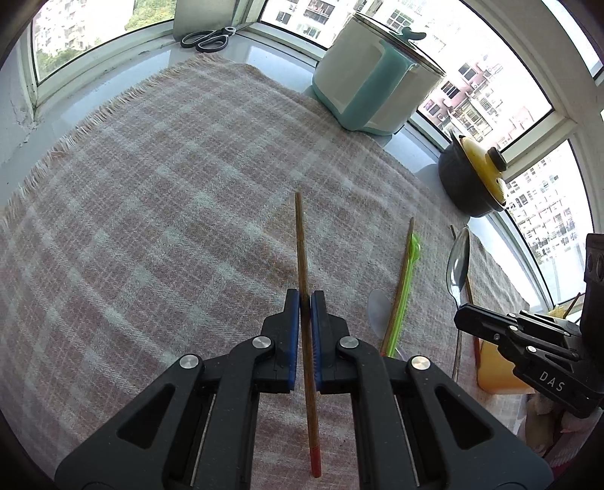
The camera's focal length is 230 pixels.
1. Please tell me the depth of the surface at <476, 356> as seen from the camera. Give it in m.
About 0.232 m
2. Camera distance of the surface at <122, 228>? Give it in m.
About 0.140 m
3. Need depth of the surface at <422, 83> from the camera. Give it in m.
About 0.222 m
